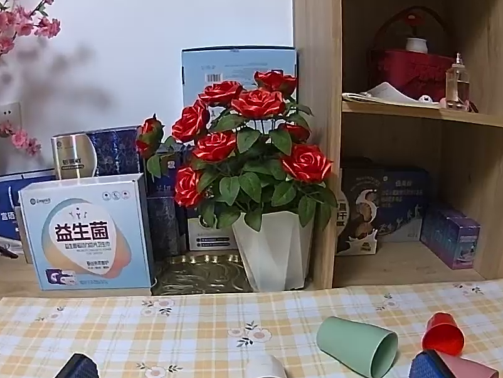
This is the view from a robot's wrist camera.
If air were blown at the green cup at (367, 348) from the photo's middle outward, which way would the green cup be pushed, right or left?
right

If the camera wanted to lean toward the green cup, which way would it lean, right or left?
right

